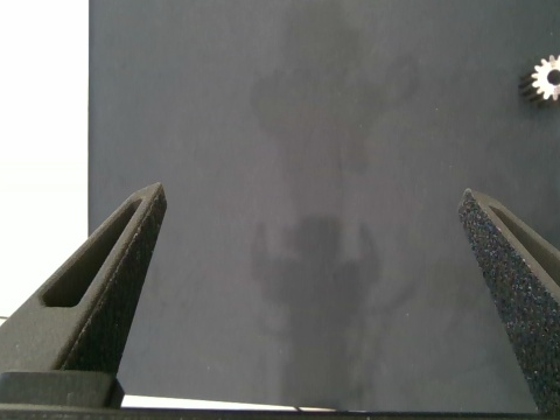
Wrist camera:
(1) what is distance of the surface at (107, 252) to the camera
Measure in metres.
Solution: Around 0.097 m.
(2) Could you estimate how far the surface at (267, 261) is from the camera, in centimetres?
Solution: Looks like 41.2 cm.
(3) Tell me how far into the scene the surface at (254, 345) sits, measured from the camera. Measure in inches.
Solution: The camera is 16.3 in from the surface at (254, 345).
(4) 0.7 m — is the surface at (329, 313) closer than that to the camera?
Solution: Yes.
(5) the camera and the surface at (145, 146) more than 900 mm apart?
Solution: No.
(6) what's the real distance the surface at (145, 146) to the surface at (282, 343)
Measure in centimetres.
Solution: approx 26.6 cm
